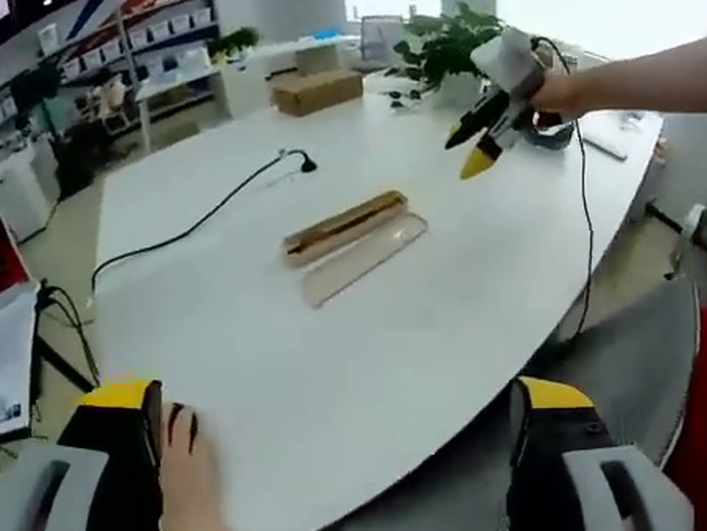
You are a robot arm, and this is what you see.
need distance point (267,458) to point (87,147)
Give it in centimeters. 457.3
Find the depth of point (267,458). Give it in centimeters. 30.5
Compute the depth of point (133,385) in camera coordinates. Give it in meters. 0.092
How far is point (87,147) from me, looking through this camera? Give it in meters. 2.999
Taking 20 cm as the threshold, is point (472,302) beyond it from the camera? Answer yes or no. Yes
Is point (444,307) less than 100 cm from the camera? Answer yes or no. Yes
